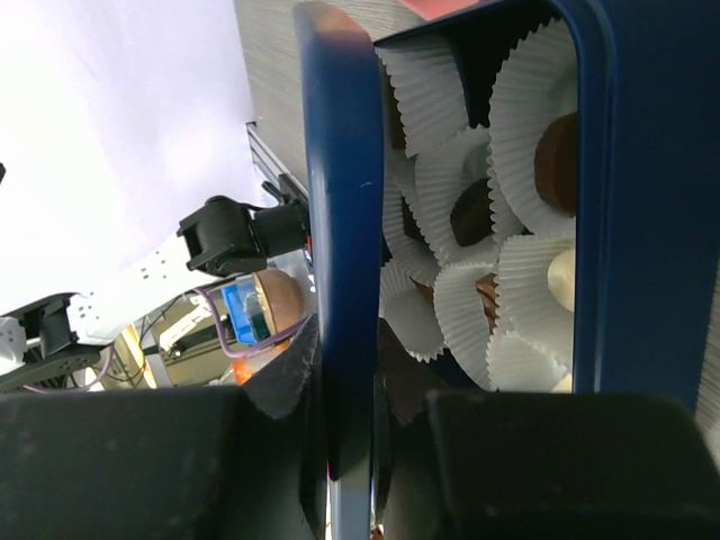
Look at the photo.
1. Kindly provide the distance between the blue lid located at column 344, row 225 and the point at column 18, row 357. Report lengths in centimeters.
About 62.5 cm, straight-line.
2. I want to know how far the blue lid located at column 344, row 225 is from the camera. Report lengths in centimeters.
It's 7.4 cm away.
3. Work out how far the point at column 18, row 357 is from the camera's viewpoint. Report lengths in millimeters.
Depth: 529 mm.
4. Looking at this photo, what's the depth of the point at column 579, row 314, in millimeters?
I'd say 129 mm.
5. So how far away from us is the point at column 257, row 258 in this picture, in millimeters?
Its depth is about 529 mm.
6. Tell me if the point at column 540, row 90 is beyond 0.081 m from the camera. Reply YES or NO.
YES
